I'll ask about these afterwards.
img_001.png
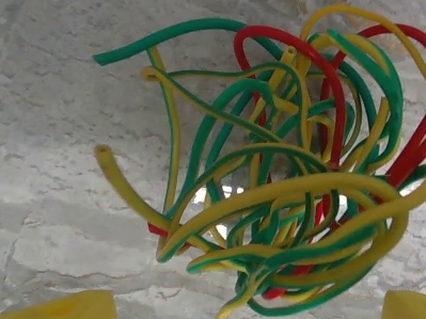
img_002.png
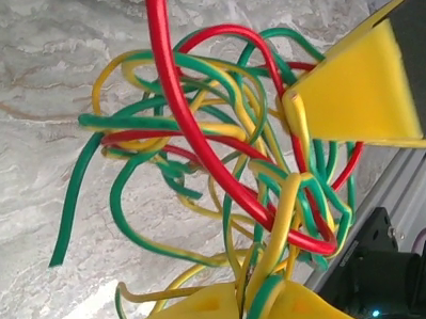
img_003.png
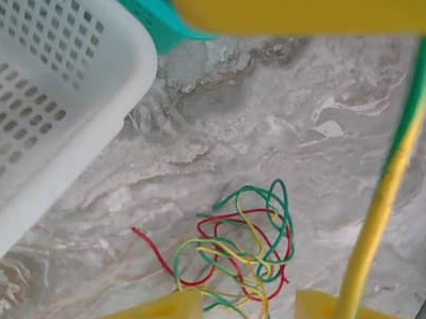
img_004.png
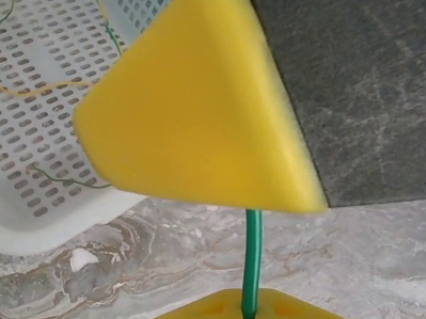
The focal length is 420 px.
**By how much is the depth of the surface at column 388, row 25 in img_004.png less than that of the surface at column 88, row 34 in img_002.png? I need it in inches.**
8 inches.

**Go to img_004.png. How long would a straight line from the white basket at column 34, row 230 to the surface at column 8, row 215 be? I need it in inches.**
4 inches.

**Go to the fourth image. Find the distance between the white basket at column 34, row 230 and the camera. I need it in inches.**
10 inches.

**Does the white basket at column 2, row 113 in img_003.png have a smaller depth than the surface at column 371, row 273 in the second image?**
Yes.

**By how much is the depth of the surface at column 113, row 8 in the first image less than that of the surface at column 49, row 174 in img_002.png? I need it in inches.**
4 inches.

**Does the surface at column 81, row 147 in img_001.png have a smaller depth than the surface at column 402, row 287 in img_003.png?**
Yes.

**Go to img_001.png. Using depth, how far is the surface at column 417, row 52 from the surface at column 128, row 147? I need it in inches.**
4 inches.

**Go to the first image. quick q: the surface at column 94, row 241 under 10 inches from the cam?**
Yes.

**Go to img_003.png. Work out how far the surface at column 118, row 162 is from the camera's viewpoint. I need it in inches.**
14 inches.

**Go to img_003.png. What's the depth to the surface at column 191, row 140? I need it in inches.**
15 inches.

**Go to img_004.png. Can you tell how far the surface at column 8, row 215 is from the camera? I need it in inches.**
13 inches.

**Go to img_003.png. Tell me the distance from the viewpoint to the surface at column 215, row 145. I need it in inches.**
16 inches.

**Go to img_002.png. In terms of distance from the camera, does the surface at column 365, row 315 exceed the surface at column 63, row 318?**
Yes.

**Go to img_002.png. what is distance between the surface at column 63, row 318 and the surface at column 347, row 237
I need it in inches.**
12 inches.

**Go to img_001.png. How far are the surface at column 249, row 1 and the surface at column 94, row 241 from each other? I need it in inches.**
4 inches.

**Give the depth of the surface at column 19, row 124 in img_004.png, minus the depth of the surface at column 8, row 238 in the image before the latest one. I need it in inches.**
6 inches.

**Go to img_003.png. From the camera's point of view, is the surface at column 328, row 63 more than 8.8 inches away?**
Yes.

